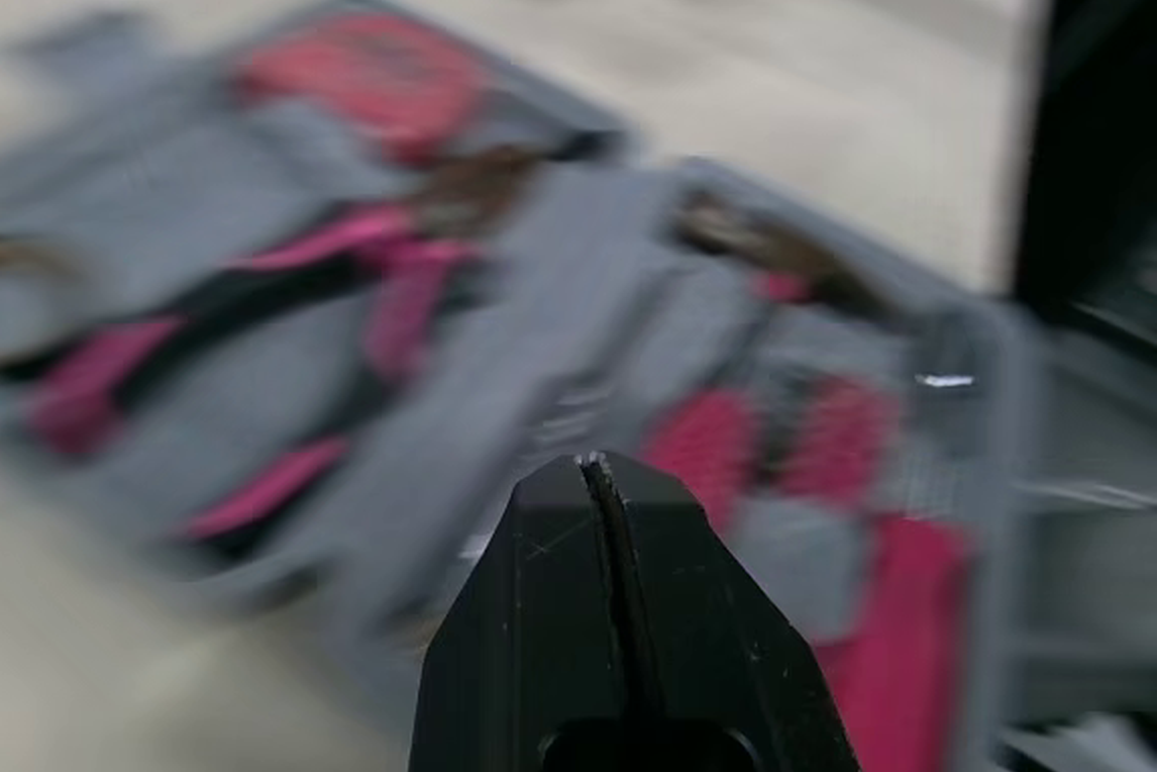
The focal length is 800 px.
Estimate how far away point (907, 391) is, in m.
0.217
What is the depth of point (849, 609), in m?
0.168
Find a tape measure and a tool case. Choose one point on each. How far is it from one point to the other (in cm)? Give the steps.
Tape measure: at (382, 71), depth ≈ 24.1 cm
Tool case: at (168, 178), depth ≈ 20.3 cm
Difference across the image ≈ 6.6 cm
Depth difference = 24.1 - 20.3 = 3.8 cm
Total distance = √(difference across the image² + depth difference²) = √(6.6² + 3.8²) = 7.6 cm
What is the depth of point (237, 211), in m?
0.200
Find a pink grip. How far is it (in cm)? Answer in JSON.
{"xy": [73, 411], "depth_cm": 15.8}
